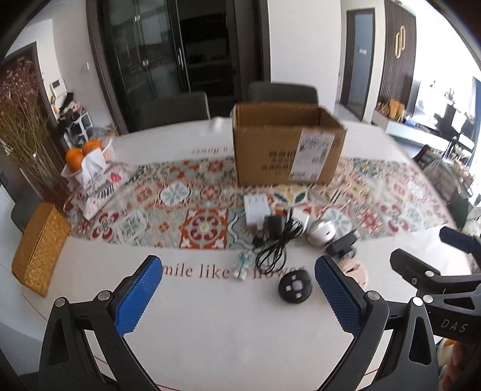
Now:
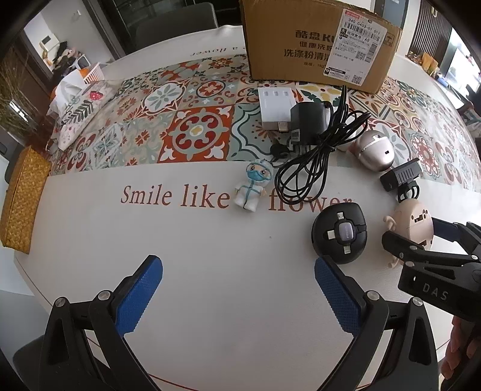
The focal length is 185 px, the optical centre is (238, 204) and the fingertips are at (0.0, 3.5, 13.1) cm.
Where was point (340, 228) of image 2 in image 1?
[293, 284]
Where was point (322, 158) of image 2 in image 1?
[280, 248]
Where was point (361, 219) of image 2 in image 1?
[307, 278]
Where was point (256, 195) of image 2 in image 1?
[245, 270]
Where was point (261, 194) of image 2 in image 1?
[248, 270]
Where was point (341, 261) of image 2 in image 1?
[296, 302]
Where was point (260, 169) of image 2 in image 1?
[247, 255]
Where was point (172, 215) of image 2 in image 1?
[193, 282]
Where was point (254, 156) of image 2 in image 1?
[242, 246]
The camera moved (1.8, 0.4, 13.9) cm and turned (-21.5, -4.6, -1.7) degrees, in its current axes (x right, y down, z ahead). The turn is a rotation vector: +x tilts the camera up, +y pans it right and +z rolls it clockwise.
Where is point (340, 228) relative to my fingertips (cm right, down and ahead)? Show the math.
Same point in image 1: (293, 284)
Lens distortion: too large to triangulate
Depth by eye ~ 14.0 cm
Right of the camera ~ 8.7 cm
Down from the camera ~ 2.0 cm
Offset = (right, down, depth) - fingertips = (8.7, 2.0, 14.0) - (0.0, 3.5, 13.1) = (8.7, -1.5, 0.9) cm
Between the fingers? no
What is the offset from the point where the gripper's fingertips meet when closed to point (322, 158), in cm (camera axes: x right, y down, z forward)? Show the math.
Same point in image 1: (280, 248)
Lens distortion: too large to triangulate
Depth by eye ~ 14.4 cm
Right of the camera ~ 7.2 cm
Down from the camera ~ -3.9 cm
Offset = (right, down, depth) - fingertips = (7.2, -3.9, 14.4) - (0.0, 3.5, 13.1) = (7.2, -7.4, 1.3) cm
Between the fingers? no
